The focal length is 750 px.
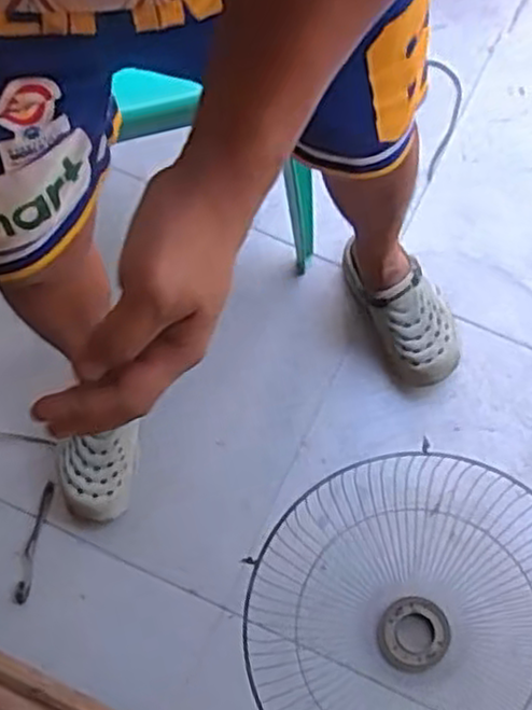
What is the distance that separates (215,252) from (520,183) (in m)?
1.224

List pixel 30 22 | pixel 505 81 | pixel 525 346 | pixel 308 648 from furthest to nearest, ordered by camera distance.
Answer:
pixel 505 81 → pixel 525 346 → pixel 308 648 → pixel 30 22

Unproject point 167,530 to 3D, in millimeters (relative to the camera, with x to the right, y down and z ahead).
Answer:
(-154, 276, 1141)

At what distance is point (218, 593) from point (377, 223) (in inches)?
23.15

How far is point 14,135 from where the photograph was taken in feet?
1.979

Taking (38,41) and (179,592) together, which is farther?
(179,592)

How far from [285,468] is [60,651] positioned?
0.448 meters

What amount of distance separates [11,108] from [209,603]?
760 millimetres

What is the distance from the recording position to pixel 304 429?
1.236 m

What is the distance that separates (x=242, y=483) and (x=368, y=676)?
1.172 feet

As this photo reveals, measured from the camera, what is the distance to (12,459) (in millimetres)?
1195

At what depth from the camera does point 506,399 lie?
4.166ft

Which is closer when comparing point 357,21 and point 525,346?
point 357,21

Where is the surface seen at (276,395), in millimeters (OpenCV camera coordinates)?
(17, 74, 1263)

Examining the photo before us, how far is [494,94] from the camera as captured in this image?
1.562 m

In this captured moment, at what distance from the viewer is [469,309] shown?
4.499 ft

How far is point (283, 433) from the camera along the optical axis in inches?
48.60

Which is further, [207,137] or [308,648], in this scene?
[308,648]

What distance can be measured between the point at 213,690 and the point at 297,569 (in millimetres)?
217

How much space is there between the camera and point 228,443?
1.221m

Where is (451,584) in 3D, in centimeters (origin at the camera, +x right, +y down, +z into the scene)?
(28.9, 35.8, 112.0)

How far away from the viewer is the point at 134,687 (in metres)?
1.050

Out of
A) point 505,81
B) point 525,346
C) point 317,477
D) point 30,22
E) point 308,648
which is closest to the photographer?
point 30,22
